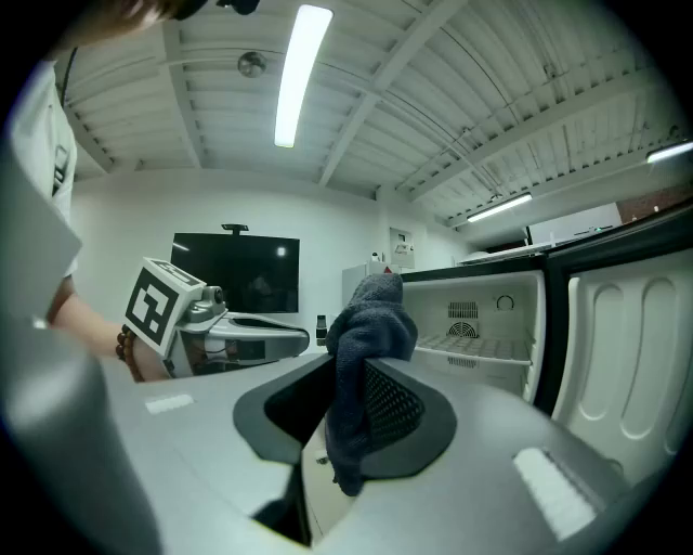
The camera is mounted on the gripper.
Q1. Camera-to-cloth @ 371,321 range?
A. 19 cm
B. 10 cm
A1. B. 10 cm

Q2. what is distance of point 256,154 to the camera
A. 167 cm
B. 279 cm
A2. A. 167 cm

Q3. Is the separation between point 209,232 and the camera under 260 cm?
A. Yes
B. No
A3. A. Yes

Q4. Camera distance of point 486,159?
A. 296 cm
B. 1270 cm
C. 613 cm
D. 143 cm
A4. D. 143 cm

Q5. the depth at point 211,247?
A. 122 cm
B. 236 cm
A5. A. 122 cm

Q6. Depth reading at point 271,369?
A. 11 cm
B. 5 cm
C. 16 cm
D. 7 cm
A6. D. 7 cm

